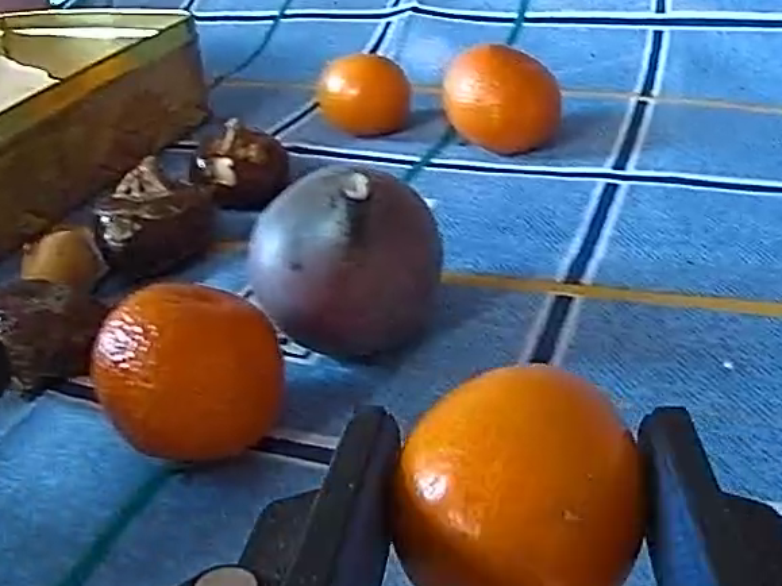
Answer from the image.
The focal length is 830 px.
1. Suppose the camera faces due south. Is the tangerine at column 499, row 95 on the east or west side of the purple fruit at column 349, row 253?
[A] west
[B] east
[A]
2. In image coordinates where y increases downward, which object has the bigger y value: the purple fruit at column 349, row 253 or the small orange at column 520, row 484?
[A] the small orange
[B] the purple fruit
[A]
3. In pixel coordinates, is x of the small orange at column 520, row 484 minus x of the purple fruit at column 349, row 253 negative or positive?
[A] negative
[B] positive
[B]
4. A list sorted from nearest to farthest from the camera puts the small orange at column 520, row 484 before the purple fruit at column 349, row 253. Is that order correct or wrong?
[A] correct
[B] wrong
[A]
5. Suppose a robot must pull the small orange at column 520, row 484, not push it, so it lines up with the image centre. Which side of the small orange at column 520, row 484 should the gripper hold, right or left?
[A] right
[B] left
[B]
